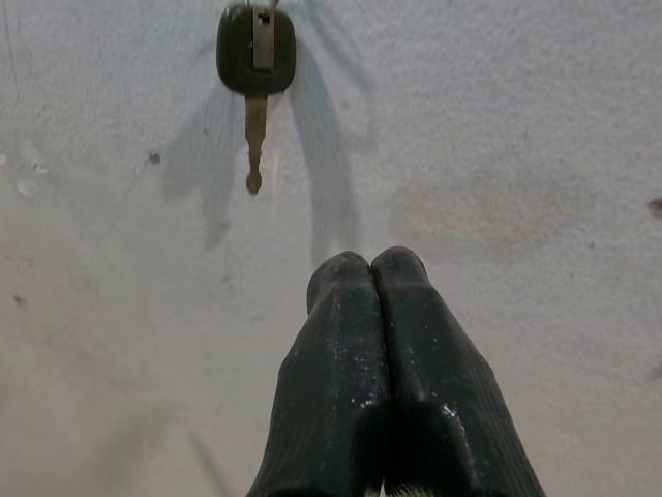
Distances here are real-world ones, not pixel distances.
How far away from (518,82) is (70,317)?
354 mm

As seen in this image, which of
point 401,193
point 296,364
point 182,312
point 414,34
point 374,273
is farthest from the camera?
point 182,312

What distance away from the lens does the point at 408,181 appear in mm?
178

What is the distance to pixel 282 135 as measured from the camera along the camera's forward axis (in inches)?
7.44

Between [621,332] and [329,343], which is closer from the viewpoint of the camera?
[329,343]

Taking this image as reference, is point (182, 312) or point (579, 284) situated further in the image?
point (182, 312)

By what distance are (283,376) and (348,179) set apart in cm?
13.3

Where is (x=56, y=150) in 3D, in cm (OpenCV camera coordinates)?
(-16.9, -5.6, 25.6)

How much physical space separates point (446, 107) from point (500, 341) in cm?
10.8

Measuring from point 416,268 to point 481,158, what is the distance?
8.9 cm

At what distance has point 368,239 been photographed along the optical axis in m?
0.197

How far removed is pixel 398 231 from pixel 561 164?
6.9 cm

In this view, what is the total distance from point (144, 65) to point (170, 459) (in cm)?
33.2

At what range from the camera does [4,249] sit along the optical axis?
1.088 feet

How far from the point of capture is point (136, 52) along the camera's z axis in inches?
7.95

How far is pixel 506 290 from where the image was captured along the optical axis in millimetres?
181

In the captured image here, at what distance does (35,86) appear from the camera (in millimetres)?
239

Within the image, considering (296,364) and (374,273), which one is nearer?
(296,364)

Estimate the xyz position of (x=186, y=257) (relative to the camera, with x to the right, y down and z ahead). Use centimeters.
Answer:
(-8.6, 0.9, 24.9)

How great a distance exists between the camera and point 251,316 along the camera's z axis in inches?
9.79

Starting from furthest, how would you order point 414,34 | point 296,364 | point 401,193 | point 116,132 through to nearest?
1. point 116,132
2. point 401,193
3. point 414,34
4. point 296,364

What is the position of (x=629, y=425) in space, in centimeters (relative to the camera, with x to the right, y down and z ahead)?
(13.1, 8.1, 18.3)

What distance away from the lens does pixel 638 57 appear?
0.427 ft
